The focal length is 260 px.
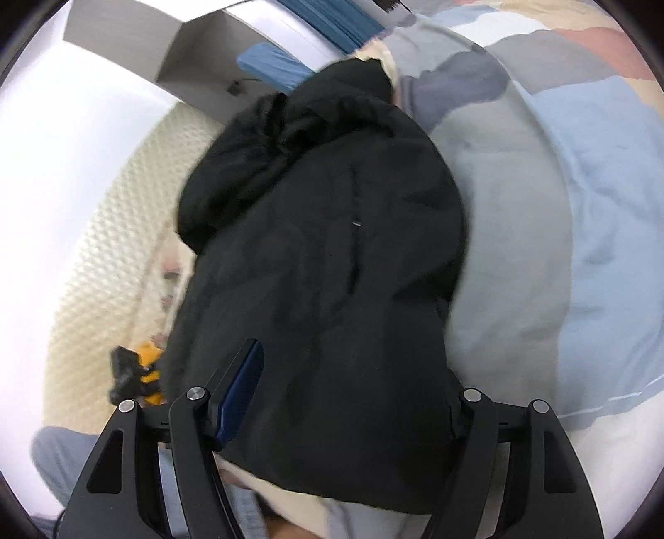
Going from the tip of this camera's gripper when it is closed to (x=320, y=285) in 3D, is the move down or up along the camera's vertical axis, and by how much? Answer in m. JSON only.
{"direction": "up", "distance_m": 0.031}

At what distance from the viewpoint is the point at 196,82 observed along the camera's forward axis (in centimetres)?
103.9

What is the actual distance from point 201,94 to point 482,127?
1573 mm

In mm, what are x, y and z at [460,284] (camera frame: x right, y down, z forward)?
(75, 4, 133)

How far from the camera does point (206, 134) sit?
1060mm

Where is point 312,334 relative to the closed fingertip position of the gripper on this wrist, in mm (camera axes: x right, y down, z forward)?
(-11, -2, 21)

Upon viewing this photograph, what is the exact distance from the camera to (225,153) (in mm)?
368

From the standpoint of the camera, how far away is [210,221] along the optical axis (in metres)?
0.445

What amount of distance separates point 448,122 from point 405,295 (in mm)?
188

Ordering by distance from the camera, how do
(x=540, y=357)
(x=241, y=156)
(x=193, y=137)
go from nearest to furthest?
1. (x=540, y=357)
2. (x=241, y=156)
3. (x=193, y=137)

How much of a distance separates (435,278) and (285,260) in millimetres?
125

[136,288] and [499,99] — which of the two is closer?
[499,99]

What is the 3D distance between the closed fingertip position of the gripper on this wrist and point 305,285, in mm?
61

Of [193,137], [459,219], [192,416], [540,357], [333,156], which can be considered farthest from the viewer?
[193,137]

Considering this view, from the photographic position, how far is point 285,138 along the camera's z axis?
0.291 metres

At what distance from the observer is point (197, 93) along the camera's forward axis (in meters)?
1.050

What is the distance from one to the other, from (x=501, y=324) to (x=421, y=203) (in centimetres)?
9.1

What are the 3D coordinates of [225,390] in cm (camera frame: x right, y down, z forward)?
(-3.5, 3.9, 7.6)

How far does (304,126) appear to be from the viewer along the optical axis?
27.3cm

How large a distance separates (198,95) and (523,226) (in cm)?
163.7

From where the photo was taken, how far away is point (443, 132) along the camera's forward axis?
7.74 inches

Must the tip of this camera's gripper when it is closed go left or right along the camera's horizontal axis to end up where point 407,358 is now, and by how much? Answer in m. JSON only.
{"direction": "right", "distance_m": 0.035}

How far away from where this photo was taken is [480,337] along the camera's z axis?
4.37 inches

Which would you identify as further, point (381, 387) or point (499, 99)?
point (499, 99)

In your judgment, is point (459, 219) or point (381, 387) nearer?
point (381, 387)

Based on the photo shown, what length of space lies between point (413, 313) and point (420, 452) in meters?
0.068

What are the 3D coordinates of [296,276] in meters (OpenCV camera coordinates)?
(-0.024, 0.000, 0.190)
